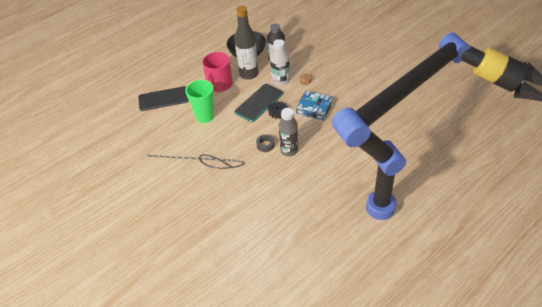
How far does the box at pixel (314, 105) lie from the point of view of this shot, in metres? 1.52 m
What distance separates the phone at pixel (162, 98) from the camera, in metres? 1.60 m
What is the distance between the camera and the bottle at pixel (280, 63), in metres? 1.56 m
Of the two, the mug at pixel (218, 75) and pixel (325, 305), which one is farther back? the mug at pixel (218, 75)
I need to know which of pixel (304, 225) and pixel (310, 115) is farther from the camera. pixel (310, 115)
please estimate depth for pixel (226, 4)
Answer in metres. 1.93 m
Depth reading at pixel (284, 140), in metres? 1.39 m
